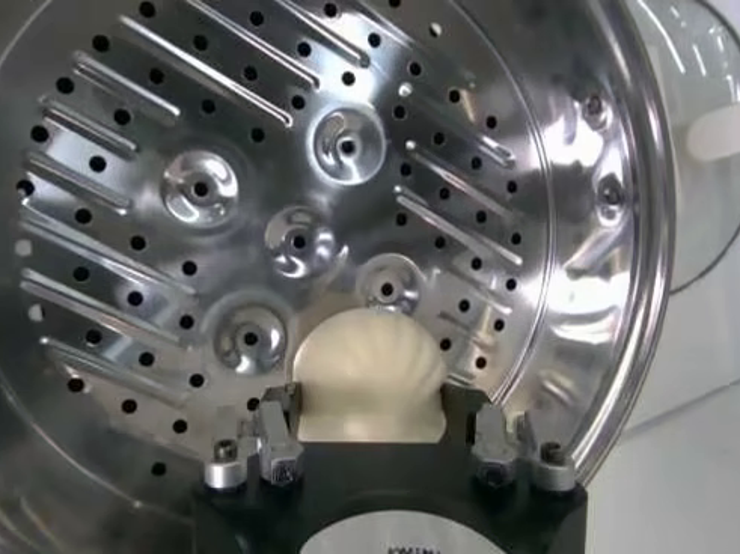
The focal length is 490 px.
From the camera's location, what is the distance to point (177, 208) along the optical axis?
220mm

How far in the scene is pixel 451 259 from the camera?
0.264 m

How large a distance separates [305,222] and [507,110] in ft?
0.405

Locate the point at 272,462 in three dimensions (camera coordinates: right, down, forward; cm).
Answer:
(-2.9, 5.5, 14.5)

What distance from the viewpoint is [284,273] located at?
0.779 ft

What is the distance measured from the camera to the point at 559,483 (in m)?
0.149

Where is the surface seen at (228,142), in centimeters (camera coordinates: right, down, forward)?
(-6.5, -6.2, 22.3)

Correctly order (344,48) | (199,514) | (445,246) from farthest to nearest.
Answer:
(445,246)
(344,48)
(199,514)

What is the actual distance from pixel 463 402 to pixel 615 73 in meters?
0.153

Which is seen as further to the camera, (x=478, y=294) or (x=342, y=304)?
(x=478, y=294)

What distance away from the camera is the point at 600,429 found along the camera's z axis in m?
0.211

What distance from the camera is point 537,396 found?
0.251 meters

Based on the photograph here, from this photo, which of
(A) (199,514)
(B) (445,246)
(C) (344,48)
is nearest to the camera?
(A) (199,514)

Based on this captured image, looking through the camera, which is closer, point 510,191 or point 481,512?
point 481,512

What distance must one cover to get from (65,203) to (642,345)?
0.838ft

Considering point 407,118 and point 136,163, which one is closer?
point 136,163

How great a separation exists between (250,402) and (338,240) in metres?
0.092

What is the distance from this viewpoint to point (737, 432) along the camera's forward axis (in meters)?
0.461

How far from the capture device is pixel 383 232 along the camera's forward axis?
0.824 feet

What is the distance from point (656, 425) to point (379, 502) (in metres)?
0.480

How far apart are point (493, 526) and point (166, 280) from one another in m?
0.168

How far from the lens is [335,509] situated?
0.135 metres

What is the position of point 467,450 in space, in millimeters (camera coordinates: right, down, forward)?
(32, 57, 163)
